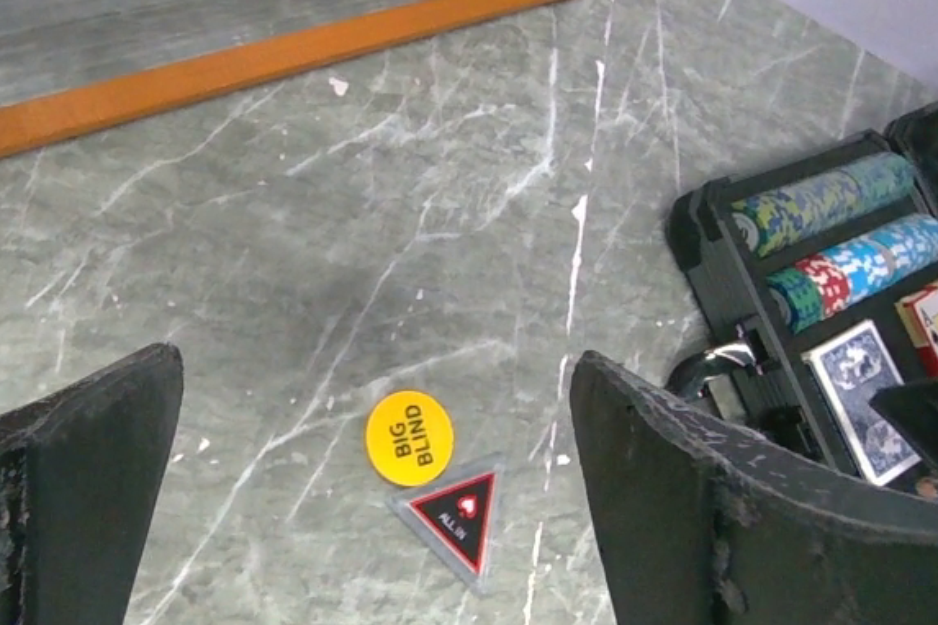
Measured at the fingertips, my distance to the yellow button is 9.5 inches.
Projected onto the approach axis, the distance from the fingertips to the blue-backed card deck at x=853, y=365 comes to 6.3 inches.
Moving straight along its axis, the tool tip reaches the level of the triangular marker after 2.4 inches.
